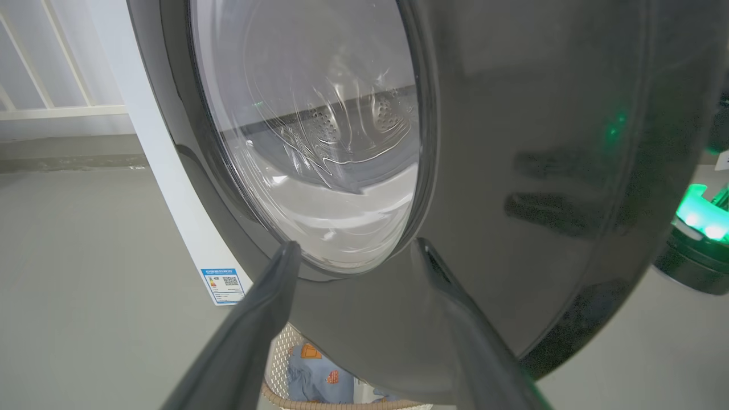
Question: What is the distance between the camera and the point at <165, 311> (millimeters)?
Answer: It's 587 mm away.

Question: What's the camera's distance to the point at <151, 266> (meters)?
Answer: Roughly 0.695 m from the viewpoint.

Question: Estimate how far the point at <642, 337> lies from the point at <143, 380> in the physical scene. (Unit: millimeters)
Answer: My estimate is 961 mm.

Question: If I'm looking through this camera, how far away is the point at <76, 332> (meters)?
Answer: It's roughly 0.536 m from the lens.

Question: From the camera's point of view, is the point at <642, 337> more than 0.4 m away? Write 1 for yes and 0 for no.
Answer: 1

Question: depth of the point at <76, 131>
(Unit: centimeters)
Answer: Close to 121.2 cm.

